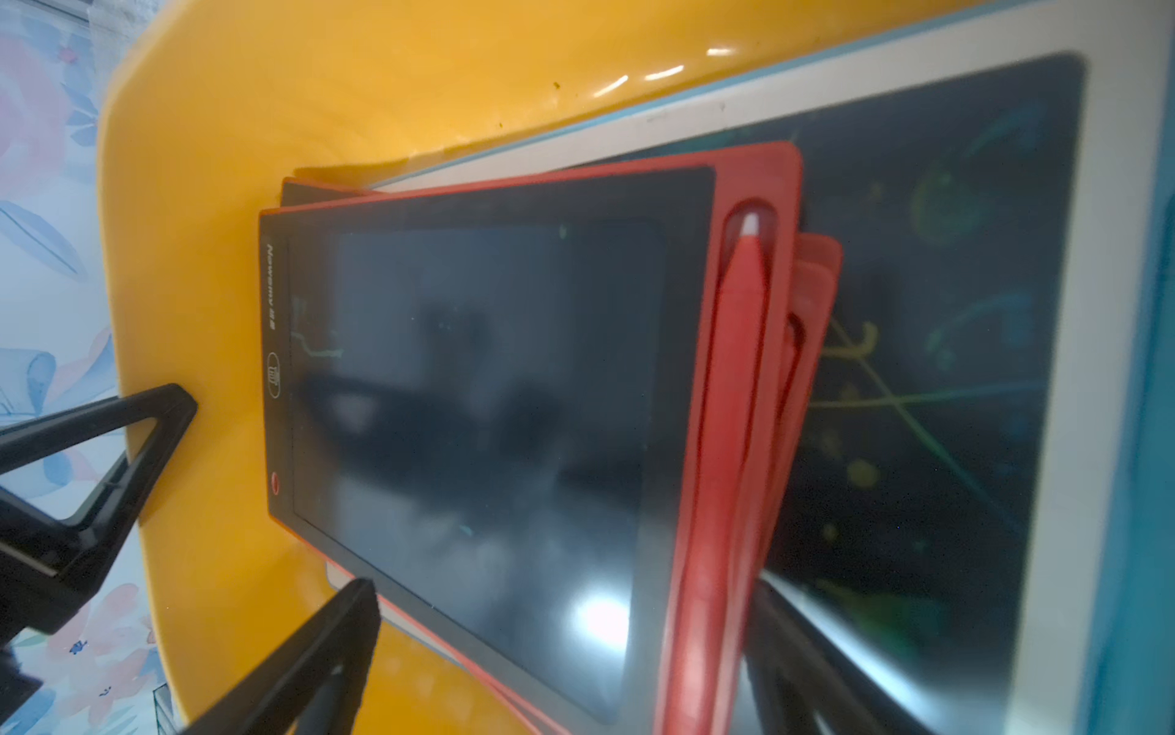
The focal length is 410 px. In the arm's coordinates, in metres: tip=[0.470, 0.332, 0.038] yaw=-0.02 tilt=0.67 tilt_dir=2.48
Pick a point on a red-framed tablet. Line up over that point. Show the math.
Red-framed tablet: pixel (683, 200)
Going straight down, the gripper lands at: (598, 570)
Error right in the image ≈ 0.021 m
Error up in the image ≈ 0.084 m
Image right, in the arm's axes = (cos(yaw), sin(yaw)) = (cos(-0.02), sin(-0.02)) = (1.000, -0.020)
Image up, in the arm's axes = (-sin(yaw), cos(yaw)) = (0.020, 1.000)
Move = error right × image right + error up × image up = 0.021 × (1.000, -0.020) + 0.084 × (0.020, 1.000) = (0.023, 0.084) m
Target = tip + move = (0.470, 0.332) + (0.023, 0.084) = (0.493, 0.416) m
Distance to move = √(0.023² + 0.084²) = 0.087 m
Lined up already (within 0.02 m)? 0.087 ≥ 0.02, so no
